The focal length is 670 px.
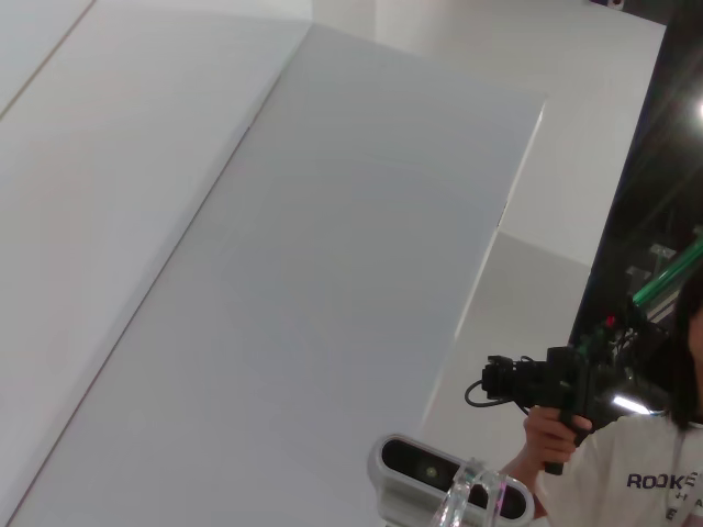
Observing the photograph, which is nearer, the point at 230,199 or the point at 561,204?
the point at 230,199

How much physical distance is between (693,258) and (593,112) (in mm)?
1353

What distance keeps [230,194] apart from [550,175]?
1.327 m

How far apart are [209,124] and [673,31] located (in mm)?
2807

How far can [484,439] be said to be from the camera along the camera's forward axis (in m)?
1.648

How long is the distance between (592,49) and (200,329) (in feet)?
6.004

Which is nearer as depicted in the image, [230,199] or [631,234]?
[230,199]

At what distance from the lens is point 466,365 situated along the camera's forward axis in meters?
1.735

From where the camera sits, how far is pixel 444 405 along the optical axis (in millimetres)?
1694

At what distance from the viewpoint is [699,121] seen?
10.400 ft

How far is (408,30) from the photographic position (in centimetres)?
171.0

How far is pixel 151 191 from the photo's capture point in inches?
29.79

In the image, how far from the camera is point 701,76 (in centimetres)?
302.8

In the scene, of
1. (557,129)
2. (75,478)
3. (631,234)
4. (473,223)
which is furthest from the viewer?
(631,234)

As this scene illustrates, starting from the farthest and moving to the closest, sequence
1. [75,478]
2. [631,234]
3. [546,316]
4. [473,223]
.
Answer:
[631,234] → [546,316] → [473,223] → [75,478]

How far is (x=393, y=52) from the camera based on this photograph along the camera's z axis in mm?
992

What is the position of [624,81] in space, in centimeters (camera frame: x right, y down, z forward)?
(87.4, -57.9, 210.8)

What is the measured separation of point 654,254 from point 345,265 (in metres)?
3.394

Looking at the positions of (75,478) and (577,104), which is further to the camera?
(577,104)

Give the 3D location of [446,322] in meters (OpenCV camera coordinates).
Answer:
(0.125, 0.068, 0.820)

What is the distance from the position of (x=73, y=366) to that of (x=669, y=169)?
334.6 cm

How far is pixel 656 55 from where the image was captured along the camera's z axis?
2160 millimetres

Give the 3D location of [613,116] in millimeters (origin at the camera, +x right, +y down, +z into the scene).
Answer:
(818, -457, 2051)
